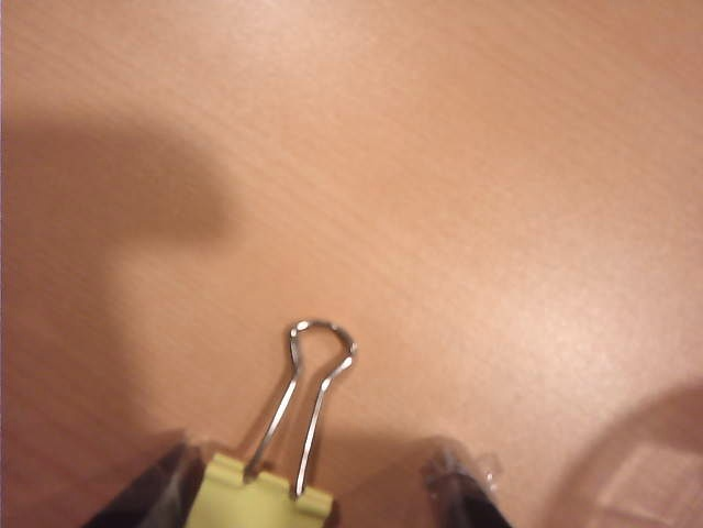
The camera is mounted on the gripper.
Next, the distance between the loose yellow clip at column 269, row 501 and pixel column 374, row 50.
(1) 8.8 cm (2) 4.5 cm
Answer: 1
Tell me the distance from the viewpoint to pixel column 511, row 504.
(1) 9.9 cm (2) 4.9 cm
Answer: 1
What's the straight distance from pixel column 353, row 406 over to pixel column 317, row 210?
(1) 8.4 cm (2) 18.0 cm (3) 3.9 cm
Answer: 3
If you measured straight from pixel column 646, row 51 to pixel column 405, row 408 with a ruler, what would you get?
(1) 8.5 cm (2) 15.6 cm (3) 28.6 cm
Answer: 1
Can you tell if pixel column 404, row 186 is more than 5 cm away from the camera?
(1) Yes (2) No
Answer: 1
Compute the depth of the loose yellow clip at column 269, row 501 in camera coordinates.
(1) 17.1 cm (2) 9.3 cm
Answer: 2
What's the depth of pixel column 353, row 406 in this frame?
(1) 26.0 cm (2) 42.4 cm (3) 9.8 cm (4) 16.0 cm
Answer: 3
